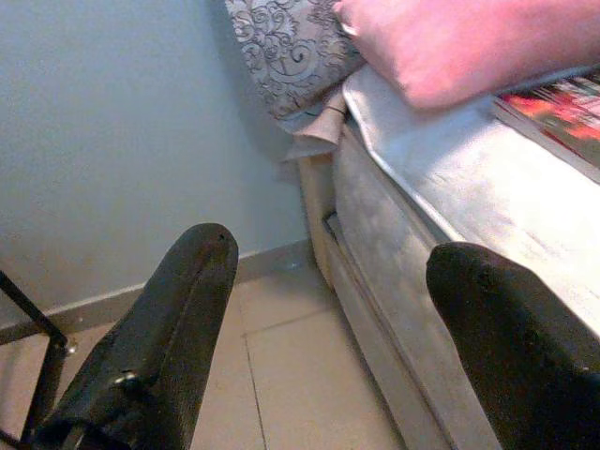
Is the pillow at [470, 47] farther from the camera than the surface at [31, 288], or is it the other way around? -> the surface at [31, 288]
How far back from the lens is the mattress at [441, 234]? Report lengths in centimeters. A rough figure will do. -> about 36 cm
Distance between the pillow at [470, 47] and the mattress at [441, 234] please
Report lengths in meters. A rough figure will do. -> about 0.17 m
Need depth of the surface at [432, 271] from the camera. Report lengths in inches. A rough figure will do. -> about 4 in
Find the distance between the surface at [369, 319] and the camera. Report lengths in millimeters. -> about 646 mm
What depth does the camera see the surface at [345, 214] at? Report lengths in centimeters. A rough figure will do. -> about 66 cm
